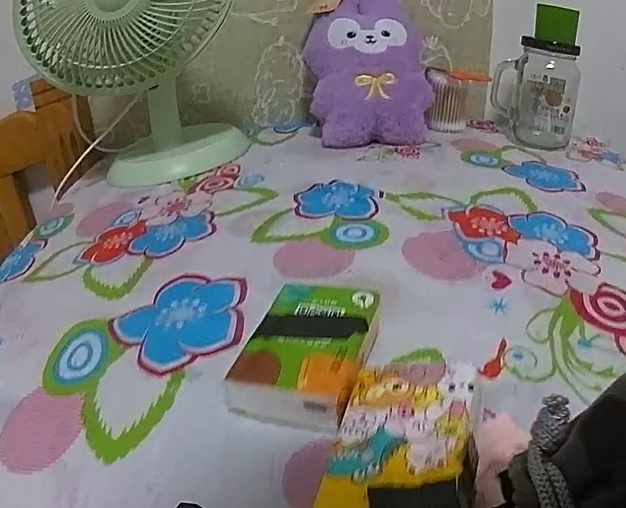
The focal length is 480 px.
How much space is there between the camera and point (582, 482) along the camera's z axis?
0.291 ft

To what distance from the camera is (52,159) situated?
23.96 inches

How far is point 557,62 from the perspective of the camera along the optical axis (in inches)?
18.95

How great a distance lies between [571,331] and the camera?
0.235 meters

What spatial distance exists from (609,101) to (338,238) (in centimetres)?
58.6

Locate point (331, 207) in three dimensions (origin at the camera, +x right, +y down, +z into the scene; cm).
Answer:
(1.5, -3.9, 39.2)

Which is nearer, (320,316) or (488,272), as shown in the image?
(320,316)

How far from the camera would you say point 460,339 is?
0.774ft

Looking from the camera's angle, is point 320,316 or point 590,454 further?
point 320,316

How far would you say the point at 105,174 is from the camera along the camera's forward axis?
1.842ft

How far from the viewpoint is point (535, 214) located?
367 millimetres

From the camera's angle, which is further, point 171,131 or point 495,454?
point 171,131

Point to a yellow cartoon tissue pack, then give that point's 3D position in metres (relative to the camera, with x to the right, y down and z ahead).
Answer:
(401, 462), at (0.028, 0.068, 0.143)

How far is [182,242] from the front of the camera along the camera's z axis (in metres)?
0.362

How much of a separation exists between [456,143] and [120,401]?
0.462 metres

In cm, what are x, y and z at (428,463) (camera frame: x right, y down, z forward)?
(3.6, 6.7, 13.9)

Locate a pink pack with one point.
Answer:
[501, 445]

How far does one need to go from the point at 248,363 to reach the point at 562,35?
51.7cm

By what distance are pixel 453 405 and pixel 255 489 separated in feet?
0.278
